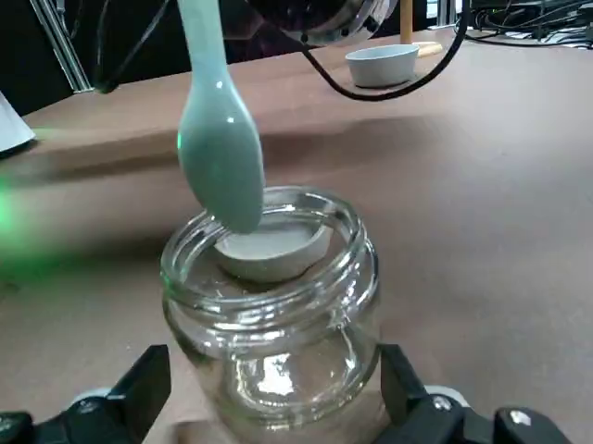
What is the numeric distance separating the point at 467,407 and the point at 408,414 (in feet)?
0.055

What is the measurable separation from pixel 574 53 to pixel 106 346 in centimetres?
73.5

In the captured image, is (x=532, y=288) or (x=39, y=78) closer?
(x=532, y=288)

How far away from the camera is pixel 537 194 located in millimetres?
247

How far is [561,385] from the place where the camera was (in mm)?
136

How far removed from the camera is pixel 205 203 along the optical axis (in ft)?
0.520

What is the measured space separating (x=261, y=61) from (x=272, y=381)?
1.095m

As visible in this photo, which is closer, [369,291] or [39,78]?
[369,291]

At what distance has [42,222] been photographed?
34.2 cm

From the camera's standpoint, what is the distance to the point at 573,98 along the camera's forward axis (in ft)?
1.296

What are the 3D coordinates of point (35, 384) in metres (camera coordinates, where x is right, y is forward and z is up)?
(-0.131, 0.178, -0.080)

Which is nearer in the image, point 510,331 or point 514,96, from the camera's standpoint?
point 510,331

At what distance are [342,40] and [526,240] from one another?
0.240 m

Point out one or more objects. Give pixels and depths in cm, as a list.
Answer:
- spoon (223, 138): 14.4 cm
- jar (278, 370): 13.6 cm

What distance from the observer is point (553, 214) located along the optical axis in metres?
0.225

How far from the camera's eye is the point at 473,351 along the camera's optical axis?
6.08 inches

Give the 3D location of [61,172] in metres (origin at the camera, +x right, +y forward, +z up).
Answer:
(-0.309, 0.466, 0.067)

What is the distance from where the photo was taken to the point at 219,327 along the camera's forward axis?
0.111 metres
